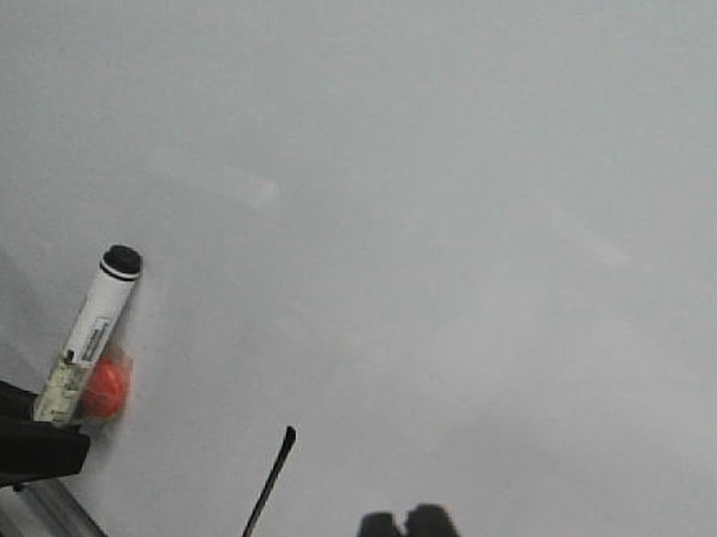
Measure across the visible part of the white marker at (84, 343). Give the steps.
True size ≈ 8.5 cm
Opposite edges: (49, 420), (129, 248)
Size in the image = √((129 - 49)² + (420 - 248)²) = 190 px
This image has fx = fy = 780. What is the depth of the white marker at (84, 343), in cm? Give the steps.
Depth = focal length · true size / size in the image = 780 · 8.5 / 190 = 34.9 cm
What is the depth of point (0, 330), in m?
0.410
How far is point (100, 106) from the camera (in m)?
0.321
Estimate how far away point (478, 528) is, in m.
0.253
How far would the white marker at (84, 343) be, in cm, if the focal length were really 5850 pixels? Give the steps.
Depth = focal length · true size / size in the image = 5850 · 8.5 / 190 = 261.7 cm
